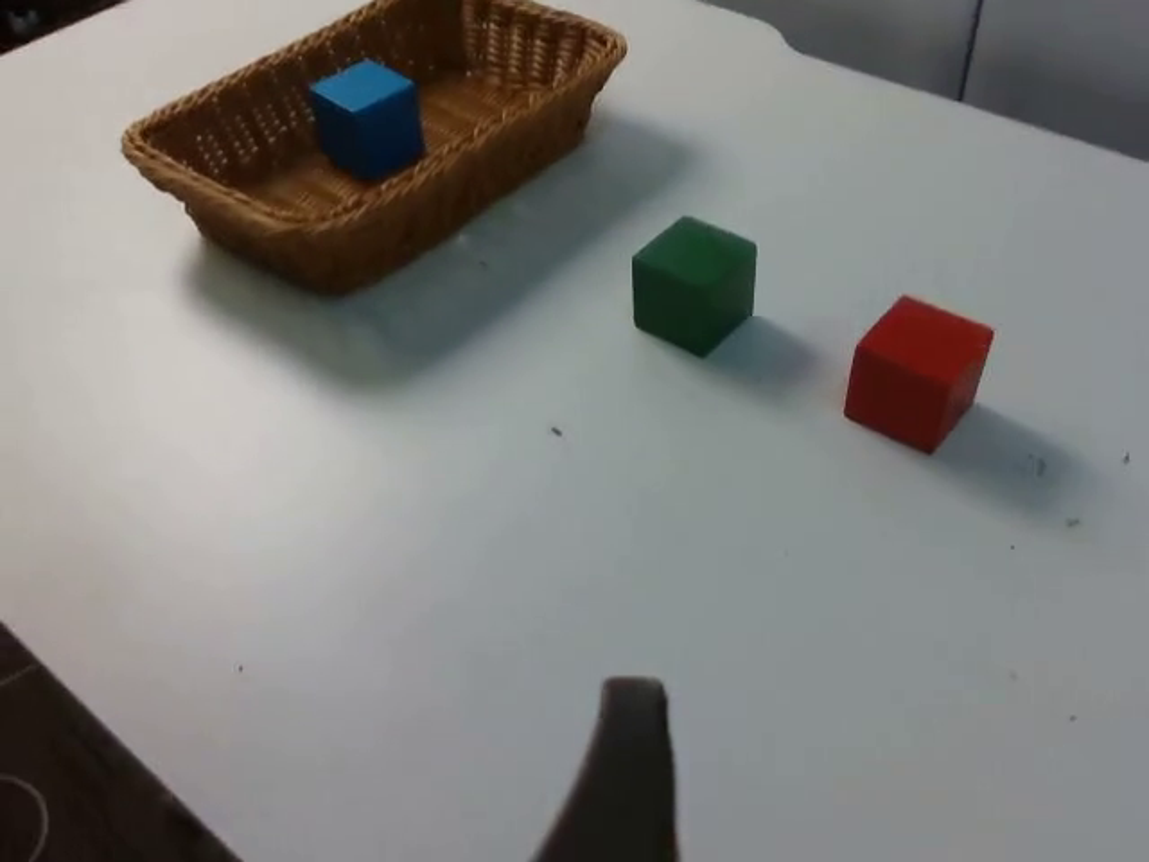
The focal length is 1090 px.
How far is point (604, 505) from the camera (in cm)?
53.6
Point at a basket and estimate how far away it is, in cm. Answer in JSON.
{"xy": [343, 270], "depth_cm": 64.1}
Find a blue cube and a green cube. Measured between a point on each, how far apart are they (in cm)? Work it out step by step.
Blue cube: pixel (368, 121), depth ≈ 69.6 cm
Green cube: pixel (695, 281), depth ≈ 57.6 cm
Difference in the image plane ≈ 22.8 cm
Depth difference = 69.6 - 57.6 = 12.0 cm
Distance = √(difference in the image plane² + depth difference²) = √(22.8² + 12.0²) = 25.8 cm
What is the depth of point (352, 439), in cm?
57.7
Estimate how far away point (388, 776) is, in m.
0.443
